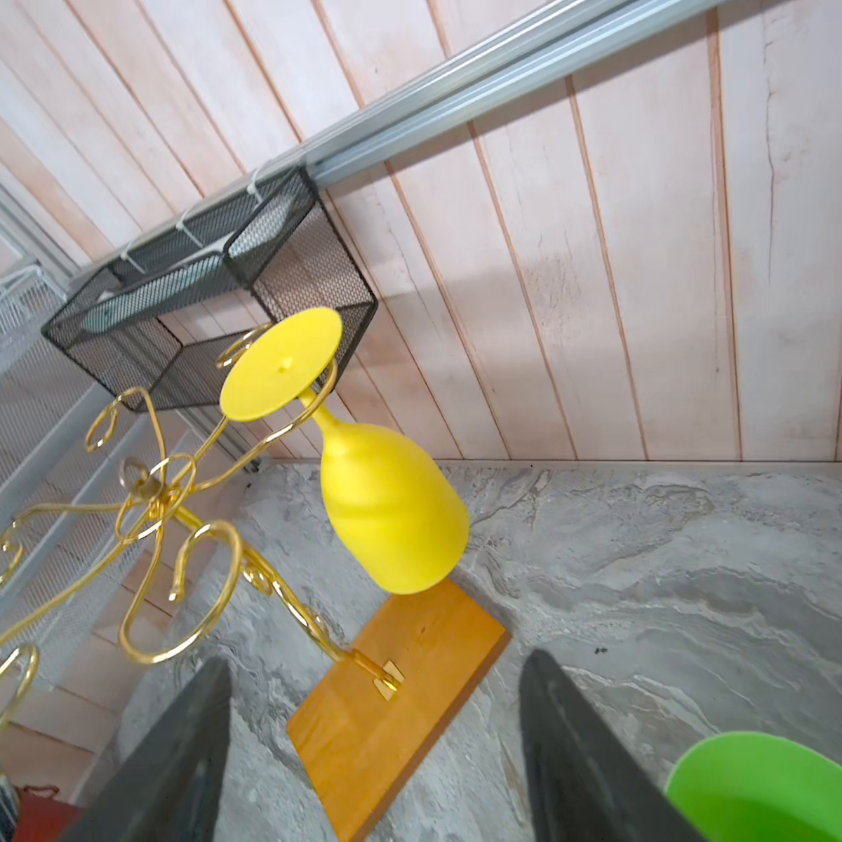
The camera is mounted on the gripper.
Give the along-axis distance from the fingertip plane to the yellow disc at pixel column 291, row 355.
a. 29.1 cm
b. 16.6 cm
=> b.
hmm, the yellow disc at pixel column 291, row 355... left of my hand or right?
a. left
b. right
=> a.
